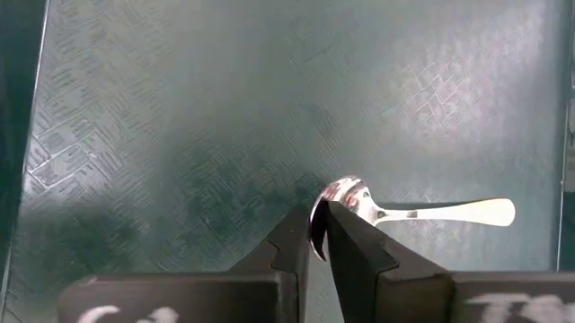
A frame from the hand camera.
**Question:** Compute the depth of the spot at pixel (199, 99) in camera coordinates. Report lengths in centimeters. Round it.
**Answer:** 12 cm

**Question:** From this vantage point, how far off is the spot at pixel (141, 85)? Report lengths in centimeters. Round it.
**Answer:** 11 cm

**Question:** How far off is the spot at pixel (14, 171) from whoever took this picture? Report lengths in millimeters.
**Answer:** 96 mm

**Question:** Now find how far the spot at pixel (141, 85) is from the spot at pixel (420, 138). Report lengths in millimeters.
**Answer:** 144 mm

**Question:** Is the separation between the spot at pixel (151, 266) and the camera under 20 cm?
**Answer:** yes

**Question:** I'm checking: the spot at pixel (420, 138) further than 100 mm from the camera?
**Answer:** yes

